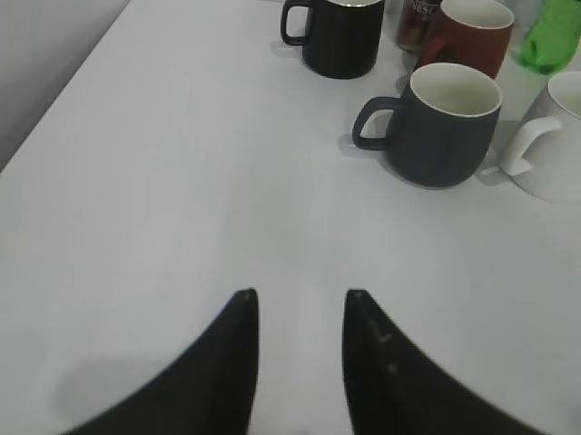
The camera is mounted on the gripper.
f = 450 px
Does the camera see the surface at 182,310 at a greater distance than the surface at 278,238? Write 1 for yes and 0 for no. 0
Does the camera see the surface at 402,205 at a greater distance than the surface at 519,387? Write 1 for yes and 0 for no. 1
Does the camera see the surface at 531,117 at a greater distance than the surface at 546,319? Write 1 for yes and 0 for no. 1
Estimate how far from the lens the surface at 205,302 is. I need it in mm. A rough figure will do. Around 316 millimeters.
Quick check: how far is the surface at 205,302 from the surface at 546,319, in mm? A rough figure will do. Around 245 millimeters.
